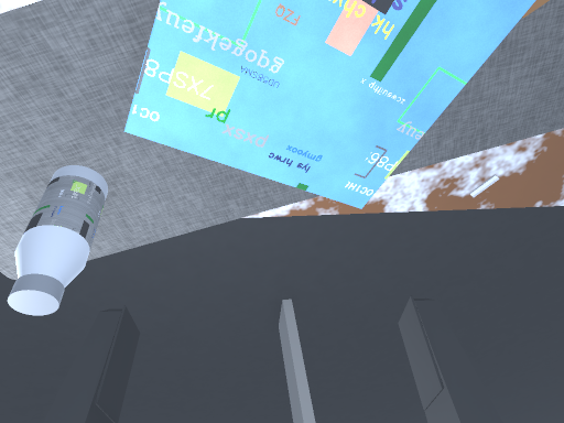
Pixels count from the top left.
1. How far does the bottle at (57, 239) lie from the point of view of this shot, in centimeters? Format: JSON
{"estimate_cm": 26.2}
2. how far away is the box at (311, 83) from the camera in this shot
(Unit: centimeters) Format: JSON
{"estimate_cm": 23.3}
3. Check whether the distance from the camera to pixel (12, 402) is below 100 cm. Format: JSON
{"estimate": false}
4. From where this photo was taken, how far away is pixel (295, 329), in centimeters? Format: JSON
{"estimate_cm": 159.6}
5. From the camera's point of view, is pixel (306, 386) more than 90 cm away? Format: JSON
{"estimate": true}
